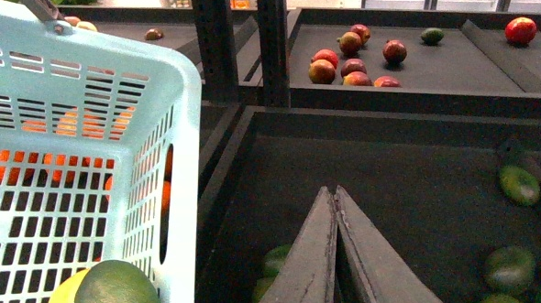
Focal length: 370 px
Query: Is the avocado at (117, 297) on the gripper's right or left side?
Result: left
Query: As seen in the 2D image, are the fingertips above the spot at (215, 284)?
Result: yes
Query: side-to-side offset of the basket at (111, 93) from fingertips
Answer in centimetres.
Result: left: 19.1 cm
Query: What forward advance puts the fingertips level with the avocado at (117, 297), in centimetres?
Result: about 8.9 cm
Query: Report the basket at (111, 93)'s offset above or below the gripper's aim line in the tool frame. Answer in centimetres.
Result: down: 9.4 cm
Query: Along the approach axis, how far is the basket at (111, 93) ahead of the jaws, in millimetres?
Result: about 249 mm
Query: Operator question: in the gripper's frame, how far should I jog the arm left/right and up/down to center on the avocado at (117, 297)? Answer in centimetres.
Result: left: 13.9 cm and down: 18.4 cm
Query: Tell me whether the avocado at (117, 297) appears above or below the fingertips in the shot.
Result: below
